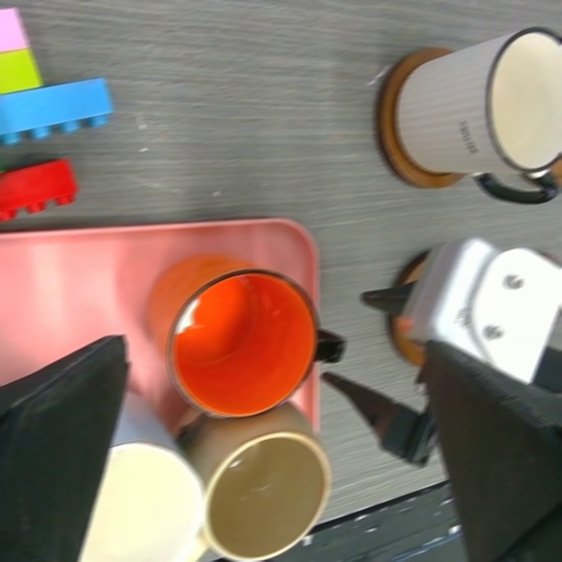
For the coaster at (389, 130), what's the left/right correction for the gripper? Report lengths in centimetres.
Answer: Close to 8.5 cm right.
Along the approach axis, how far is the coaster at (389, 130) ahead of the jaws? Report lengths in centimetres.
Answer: 25.7 cm in the pointing direction.
